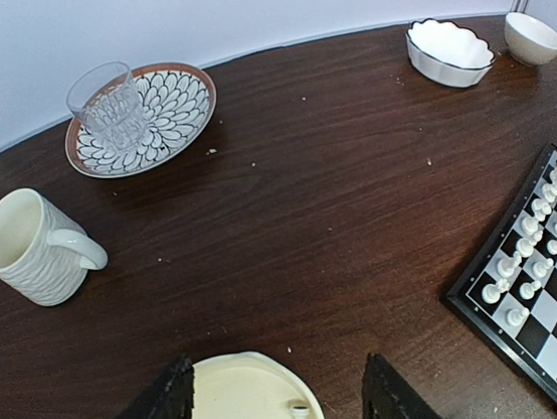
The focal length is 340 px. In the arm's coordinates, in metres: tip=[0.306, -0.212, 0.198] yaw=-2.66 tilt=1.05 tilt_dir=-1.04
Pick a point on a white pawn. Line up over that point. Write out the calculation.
White pawn: at (515, 317)
Where the gripper would land: (295, 393)
Offset right in the image ≈ 0.196 m
Offset up in the image ≈ 0.040 m
Image right, in the arm's axes = (cos(yaw), sin(yaw)) = (cos(-2.66), sin(-2.66)) = (-0.886, -0.463)
Image up, in the arm's axes = (-sin(yaw), cos(yaw)) = (0.463, -0.886)
Move = offset right × image right + offset up × image up = 0.196 × (-0.886, -0.463) + 0.040 × (0.463, -0.886) = (-0.155, -0.126) m
Target = tip + move = (0.306, -0.212) + (-0.155, -0.126) = (0.151, -0.338) m
Distance to move = √((-0.155)² + (-0.126)²) = 0.200 m
Lined up before moving (within 0.02 m)? 0.200 ≥ 0.02, so no
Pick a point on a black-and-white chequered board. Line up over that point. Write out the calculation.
Black-and-white chequered board: at (546, 346)
Where the gripper would land: (295, 393)
Offset right in the image ≈ 0.230 m
Offset up in the image ≈ 0.007 m
Image right, in the arm's axes = (cos(yaw), sin(yaw)) = (cos(-2.66), sin(-2.66)) = (-0.886, -0.463)
Image up, in the arm's axes = (-sin(yaw), cos(yaw)) = (0.463, -0.886)
Move = offset right × image right + offset up × image up = 0.230 × (-0.886, -0.463) + 0.007 × (0.463, -0.886) = (-0.201, -0.113) m
Target = tip + move = (0.306, -0.212) + (-0.201, -0.113) = (0.105, -0.325) m
Distance to move = √((-0.201)² + (-0.113)²) = 0.231 m
Lined up before moving (within 0.02 m)? 0.231 ≥ 0.02, so no
